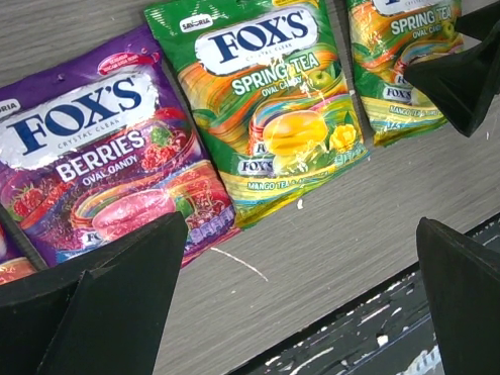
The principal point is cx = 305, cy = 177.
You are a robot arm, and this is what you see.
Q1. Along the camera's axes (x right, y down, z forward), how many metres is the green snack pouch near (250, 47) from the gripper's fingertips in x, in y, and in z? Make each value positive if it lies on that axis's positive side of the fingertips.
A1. (-0.037, -0.109, 0.130)

